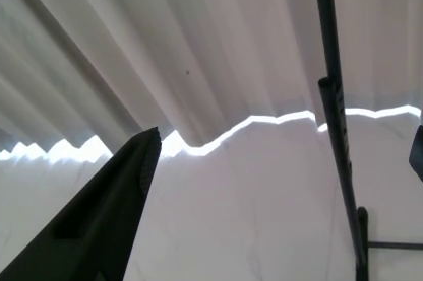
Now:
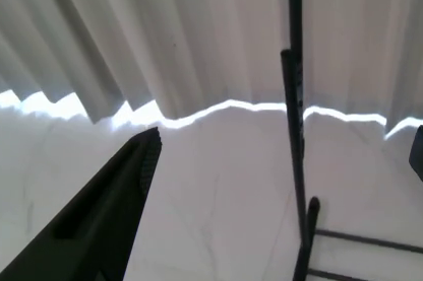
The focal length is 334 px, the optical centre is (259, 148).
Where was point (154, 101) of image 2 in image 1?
[175, 132]
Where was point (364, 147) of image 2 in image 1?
[402, 143]
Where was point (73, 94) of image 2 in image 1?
[95, 137]
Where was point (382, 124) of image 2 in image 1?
[416, 114]
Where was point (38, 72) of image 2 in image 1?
[57, 121]
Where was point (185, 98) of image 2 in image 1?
[207, 123]
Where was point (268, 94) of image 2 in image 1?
[290, 104]
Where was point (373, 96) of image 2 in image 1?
[402, 87]
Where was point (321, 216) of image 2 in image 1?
[371, 228]
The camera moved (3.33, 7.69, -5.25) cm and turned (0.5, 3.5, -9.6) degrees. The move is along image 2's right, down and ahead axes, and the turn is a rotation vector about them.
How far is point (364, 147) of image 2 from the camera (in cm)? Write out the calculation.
Same point in image 1: (402, 143)
Lens distortion: small
Without the rotation = (402, 143) rotated by (-0.5, -3.5, 9.6) degrees = (377, 168)
Shift in y = 168 - 147 = 21 px
Pixels from centre = 168 - 148 = 20 px
Depth = (focal length × move down - pixels from centre × move ahead) / shift = (334 × 7.69 - 20 × (-5.25)) / 21 = (2568.46 - (-105)) / 21 = 2673.46 / 21 = 127.3 cm
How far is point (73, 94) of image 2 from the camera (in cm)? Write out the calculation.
Same point in image 1: (95, 137)
Lens distortion: small
Without the rotation = (95, 137) rotated by (-0.5, -3.5, 9.6) degrees = (73, 110)
Shift in y = 110 - 94 = 16 px
Pixels from centre = 110 - 148 = -38 px
Depth = (focal length × move down - pixels from centre × move ahead) / shift = (334 × 7.69 - (-38) × (-5.25)) / 16 = (2568.46 - 199.5) / 16 = 2368.96 / 16 = 148.1 cm
